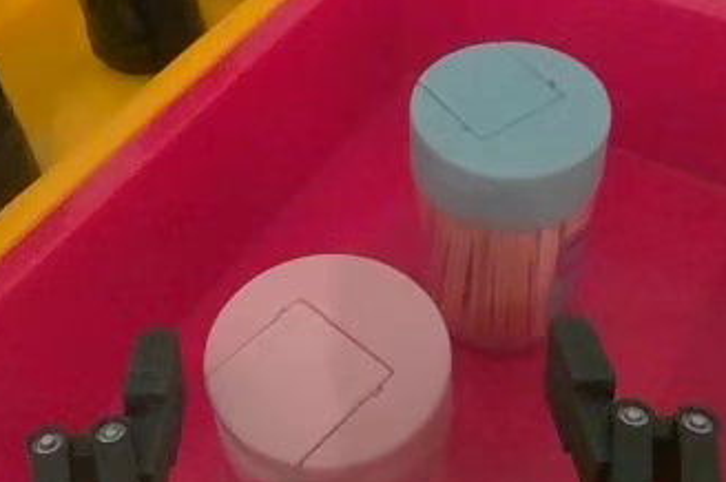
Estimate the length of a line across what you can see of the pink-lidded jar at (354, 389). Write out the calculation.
Physical size: about 4.6 cm
Opposite edges: (210, 400), (453, 382)
Size in the image = sqrt((453 - 210)^2 + (400 - 382)^2) = 244 px
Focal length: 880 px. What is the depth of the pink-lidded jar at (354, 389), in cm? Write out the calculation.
Depth = focal length * physical size / size in the image = 880 * 4.6 / 244 = 16.6 cm
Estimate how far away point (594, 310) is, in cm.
26.2
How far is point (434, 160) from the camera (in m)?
0.207
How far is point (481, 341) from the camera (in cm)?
25.2
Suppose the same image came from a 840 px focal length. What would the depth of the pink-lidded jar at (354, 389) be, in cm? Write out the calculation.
Depth = focal length * physical size / size in the image = 840 * 4.6 / 244 = 15.8 cm
